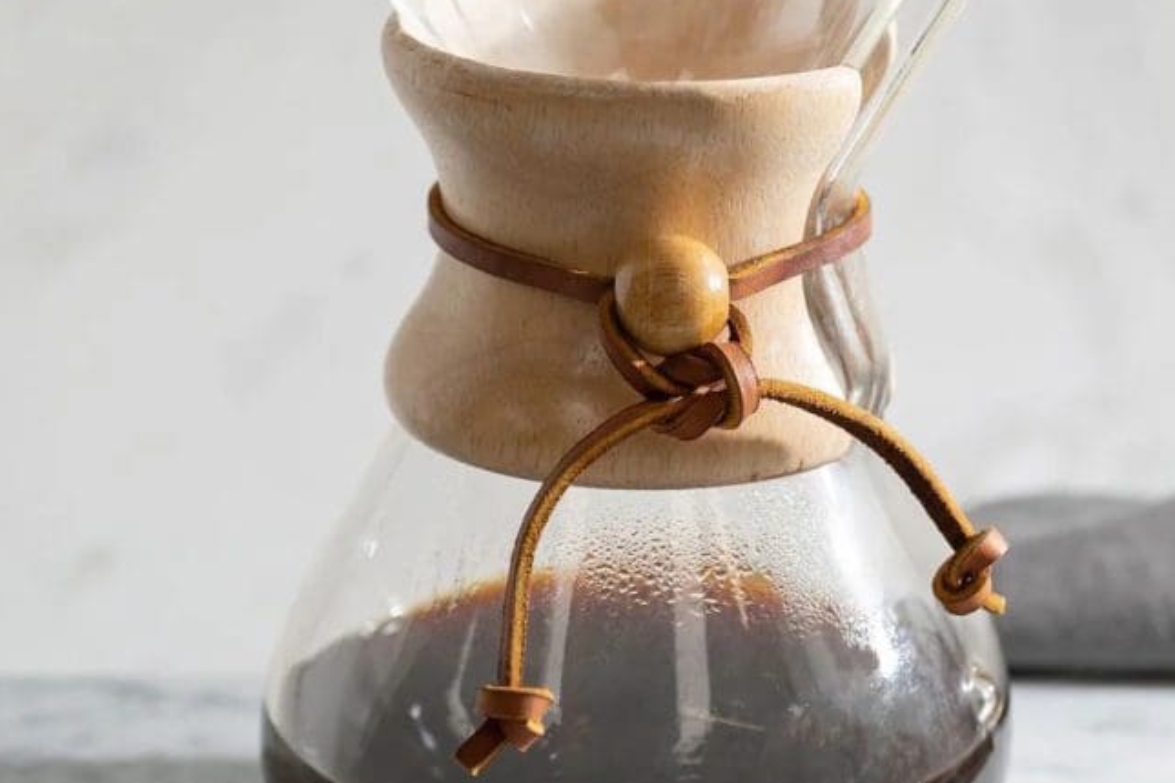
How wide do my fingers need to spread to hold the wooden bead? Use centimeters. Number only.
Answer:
1.9
